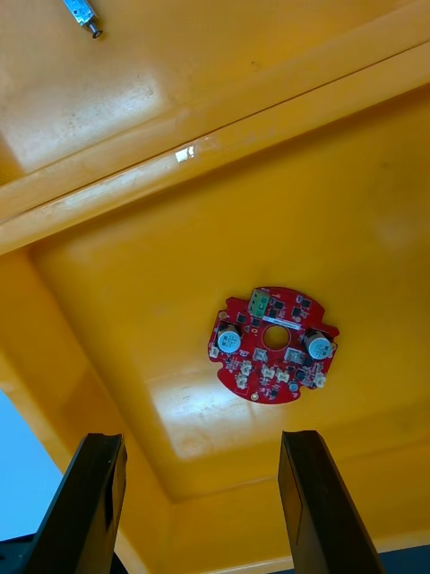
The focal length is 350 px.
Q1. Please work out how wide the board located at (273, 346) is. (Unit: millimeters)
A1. The board located at (273, 346): about 90 mm.

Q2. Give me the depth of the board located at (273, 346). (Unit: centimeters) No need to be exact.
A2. About 26 cm.

